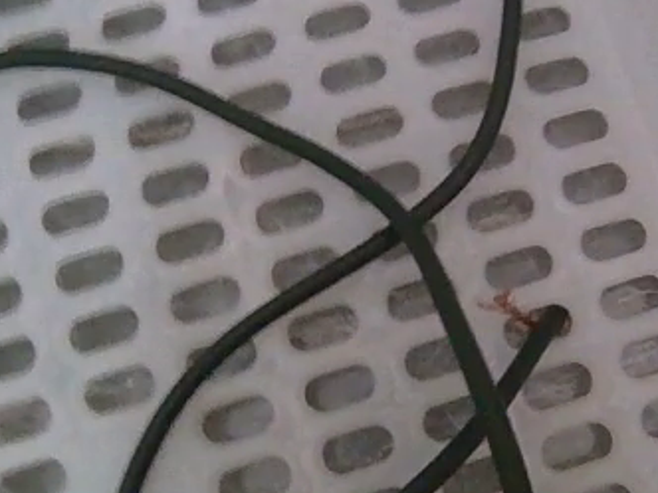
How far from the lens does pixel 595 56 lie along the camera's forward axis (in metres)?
0.12

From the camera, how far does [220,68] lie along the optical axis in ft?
0.42

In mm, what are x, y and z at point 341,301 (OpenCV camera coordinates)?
(2, 8, 118)

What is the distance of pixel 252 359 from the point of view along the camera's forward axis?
0.12 metres

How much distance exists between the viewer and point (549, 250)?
0.380 feet

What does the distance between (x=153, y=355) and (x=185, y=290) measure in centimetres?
1.1

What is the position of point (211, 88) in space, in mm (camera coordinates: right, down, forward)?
(-18, -25, 129)

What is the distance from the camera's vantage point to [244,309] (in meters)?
0.12

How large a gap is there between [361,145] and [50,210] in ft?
0.16

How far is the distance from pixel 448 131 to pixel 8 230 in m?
0.07

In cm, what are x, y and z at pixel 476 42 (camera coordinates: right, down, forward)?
(2.4, -3.3, 12.4)

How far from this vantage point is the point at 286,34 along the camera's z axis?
0.13m

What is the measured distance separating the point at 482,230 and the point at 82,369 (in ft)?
0.21

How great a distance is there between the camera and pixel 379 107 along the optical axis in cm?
12.4

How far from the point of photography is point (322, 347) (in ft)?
0.39

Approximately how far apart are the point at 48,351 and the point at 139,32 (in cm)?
5.2

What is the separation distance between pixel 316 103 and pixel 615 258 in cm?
5.3

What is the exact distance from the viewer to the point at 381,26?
12.7cm
